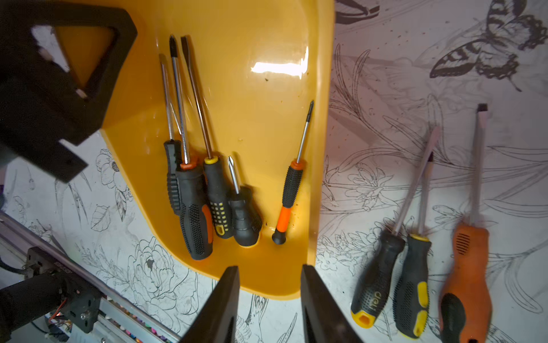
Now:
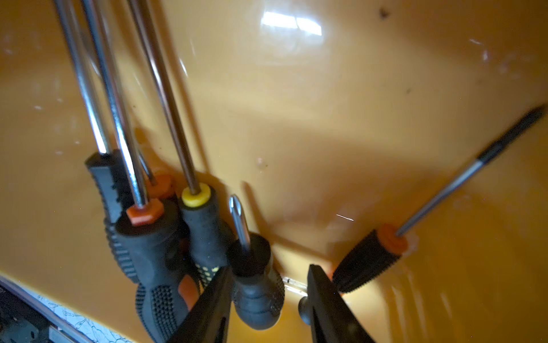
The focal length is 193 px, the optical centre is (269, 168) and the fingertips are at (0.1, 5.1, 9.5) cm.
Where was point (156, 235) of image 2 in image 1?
[193, 172]
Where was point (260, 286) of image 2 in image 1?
[245, 211]
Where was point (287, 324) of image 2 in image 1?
[265, 248]
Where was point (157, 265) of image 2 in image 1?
[192, 190]
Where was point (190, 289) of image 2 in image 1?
[207, 212]
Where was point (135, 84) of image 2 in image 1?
[187, 112]
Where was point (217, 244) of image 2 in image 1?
[221, 189]
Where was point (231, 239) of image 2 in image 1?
[229, 188]
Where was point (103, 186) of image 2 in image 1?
[170, 154]
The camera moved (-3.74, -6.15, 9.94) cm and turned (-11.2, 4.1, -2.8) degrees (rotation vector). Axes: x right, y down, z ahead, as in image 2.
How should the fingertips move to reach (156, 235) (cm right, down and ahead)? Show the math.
Match in image 1: (193, 172)
Lens distortion: small
With the camera's turn undone = (193, 172) rotated by (11.2, -4.1, 2.8) degrees = (176, 129)
Shift in y = 129 - 235 = -106 px
Pixels from centre = 129 - 168 = -39 px
Depth = (focal length · move down - pixels from centre · move ahead) / shift = (193 · (-6.15) - (-39) · 9.94) / (-106) = (-1186.95 - (-387.66)) / (-106) = -799.29 / (-106) = 7.5 cm
Right of the camera ≈ -4.4 cm
Down from the camera ≈ 2.4 cm
Offset = (right, down, depth) - fingertips = (-4.4, 2.4, 7.5) - (0.1, 5.1, 9.5) = (-4.5, -2.7, -2.0) cm
Between the fingers? no
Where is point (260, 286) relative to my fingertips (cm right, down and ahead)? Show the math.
Match in image 1: (245, 211)
Lens distortion: small
With the camera's turn undone = (245, 211) rotated by (11.2, -4.1, 2.8) degrees = (230, 171)
Shift in y = 171 - 286 = -115 px
Pixels from centre = 171 - 168 = 3 px
Depth = (focal length · move down - pixels from centre · move ahead) / shift = (193 · (-6.15) - 3 · 9.94) / (-115) = (-1186.95 - 29.82) / (-115) = -1216.77 / (-115) = 10.6 cm
Right of the camera ≈ -0.5 cm
Down from the camera ≈ 6.1 cm
Offset = (right, down, depth) - fingertips = (-0.5, 6.1, 10.6) - (0.1, 5.1, 9.5) = (-0.6, 1.0, 1.1) cm
Between the fingers? maybe
